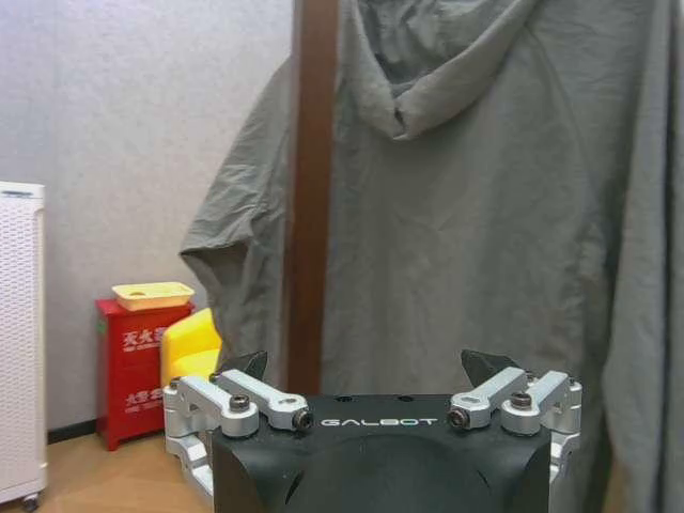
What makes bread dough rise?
Yeast

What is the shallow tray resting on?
The shallow tray is on top of the red box.

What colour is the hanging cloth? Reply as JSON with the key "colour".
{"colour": "grey"}

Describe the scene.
A black gripper with silver linkages is in the foreground, facing a large grey garment or cloth that hangs beside a brown vertical post. To the left, a red box with white writing stands on the floor against a pale wall. A white perforated panel is at the left edge.

What's the distance to the red cabinet seen at (140,364) from the camera position in m?
1.58 m

